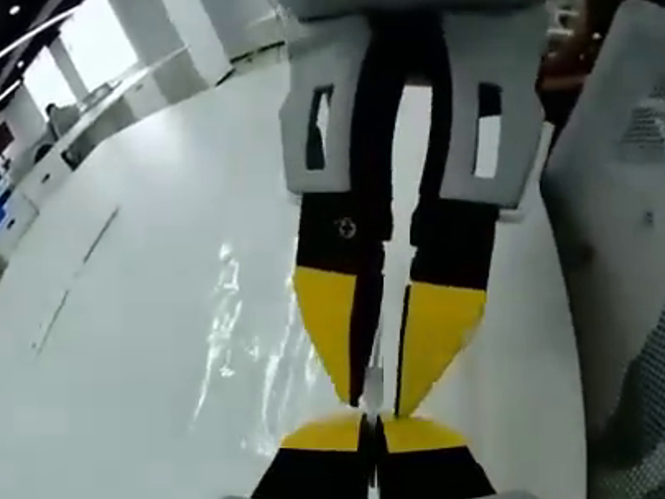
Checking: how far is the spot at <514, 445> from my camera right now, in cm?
13.7 cm

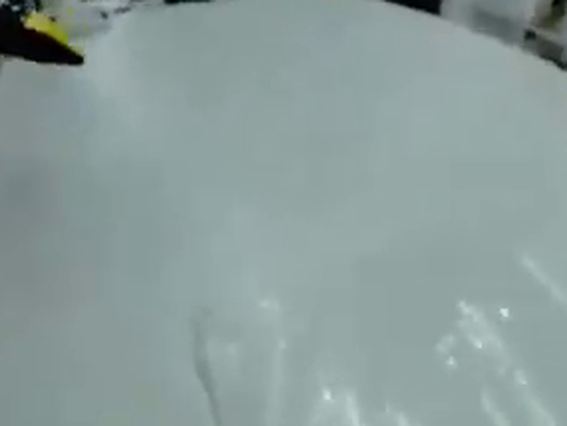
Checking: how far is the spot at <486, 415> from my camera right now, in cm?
15.5 cm

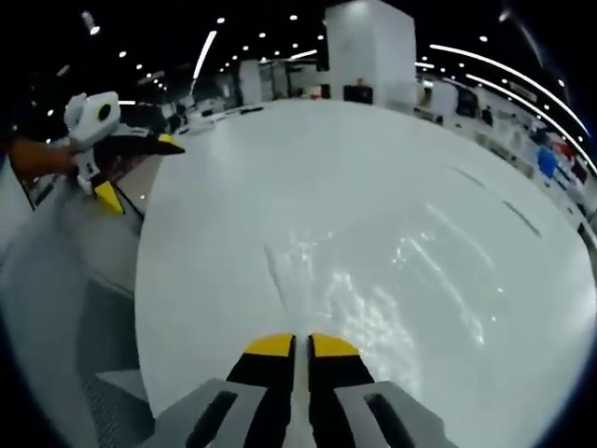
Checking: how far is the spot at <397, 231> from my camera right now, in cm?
19.1 cm

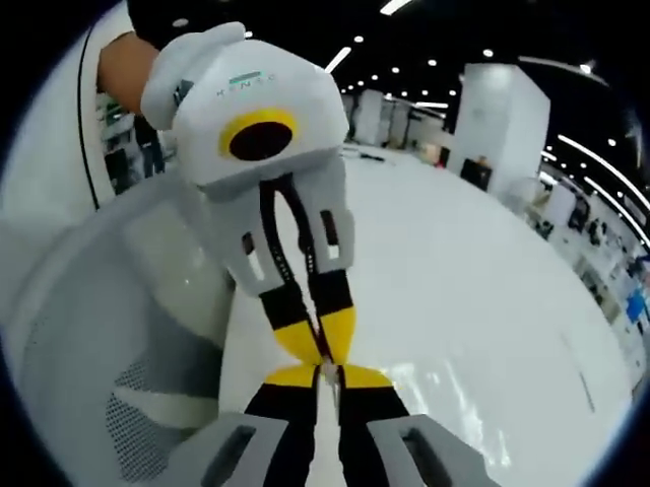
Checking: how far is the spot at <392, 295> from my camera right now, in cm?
29.5 cm

